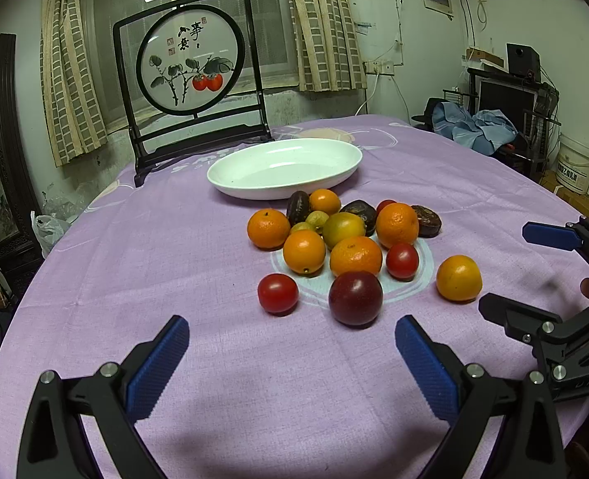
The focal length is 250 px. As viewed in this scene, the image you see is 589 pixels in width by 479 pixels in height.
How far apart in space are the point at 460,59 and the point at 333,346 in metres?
1.844

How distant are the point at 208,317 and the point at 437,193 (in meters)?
0.326

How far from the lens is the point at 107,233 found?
31.9 cm

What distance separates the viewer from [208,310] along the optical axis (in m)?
0.196

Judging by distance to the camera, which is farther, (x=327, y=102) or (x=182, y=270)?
(x=327, y=102)

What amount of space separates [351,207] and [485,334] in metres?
0.185

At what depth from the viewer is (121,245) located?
0.290 m

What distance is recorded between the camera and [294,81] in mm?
1077

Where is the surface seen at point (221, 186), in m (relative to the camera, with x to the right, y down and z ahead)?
(-0.097, -0.071, 0.325)

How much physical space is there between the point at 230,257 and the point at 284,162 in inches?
10.89

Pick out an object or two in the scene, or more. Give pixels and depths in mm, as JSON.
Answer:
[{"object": "red tomato", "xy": [277, 293], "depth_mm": 178}, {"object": "empty white oval dish", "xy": [285, 174], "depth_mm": 413}, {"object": "dark purple plum", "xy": [355, 298], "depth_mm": 156}, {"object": "black stand", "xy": [192, 81], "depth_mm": 492}]

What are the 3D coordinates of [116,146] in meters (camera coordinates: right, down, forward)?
(-0.899, -0.476, 0.994)

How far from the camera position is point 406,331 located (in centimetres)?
9.5

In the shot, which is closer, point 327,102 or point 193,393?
point 193,393

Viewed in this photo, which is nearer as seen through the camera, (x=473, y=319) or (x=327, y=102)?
(x=473, y=319)

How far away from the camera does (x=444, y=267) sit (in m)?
0.168

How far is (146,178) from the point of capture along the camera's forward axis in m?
0.522

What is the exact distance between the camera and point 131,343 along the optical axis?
16.8cm
